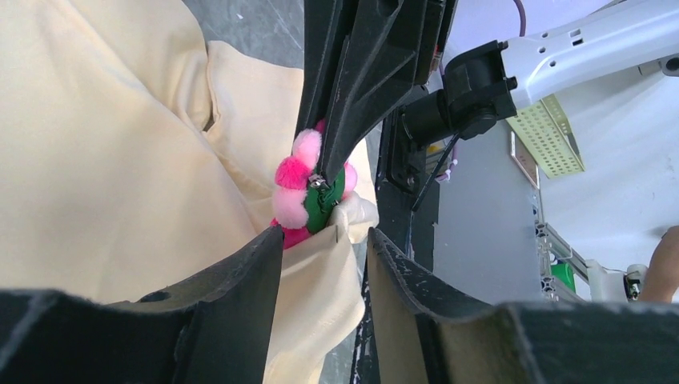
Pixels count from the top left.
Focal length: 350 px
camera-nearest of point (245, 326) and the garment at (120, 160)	Point (245, 326)
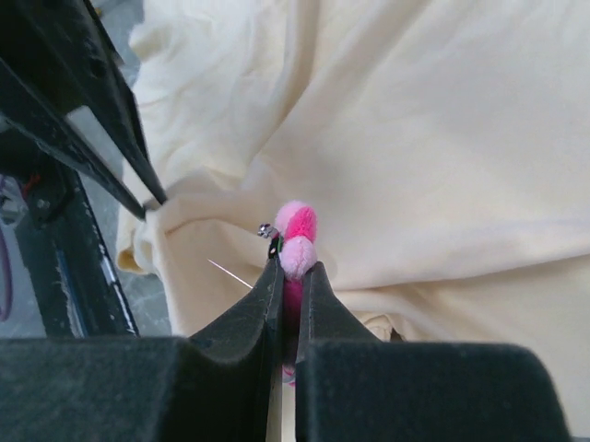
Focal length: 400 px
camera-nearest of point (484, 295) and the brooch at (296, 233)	The brooch at (296, 233)
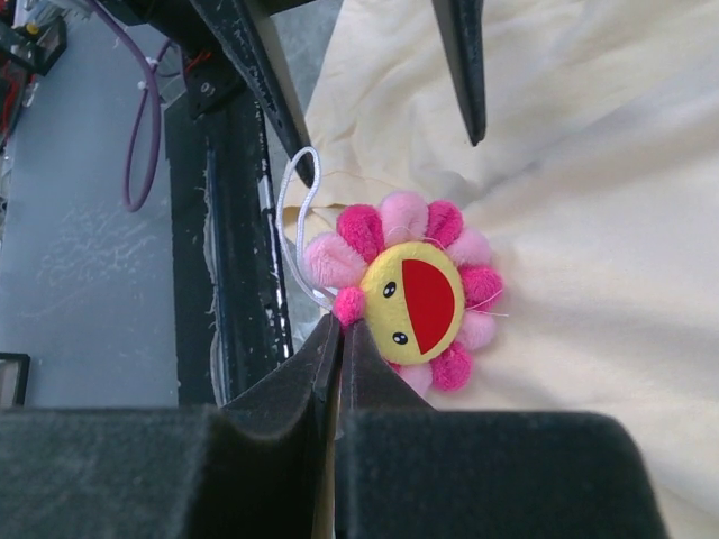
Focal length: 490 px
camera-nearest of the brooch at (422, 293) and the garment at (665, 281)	The brooch
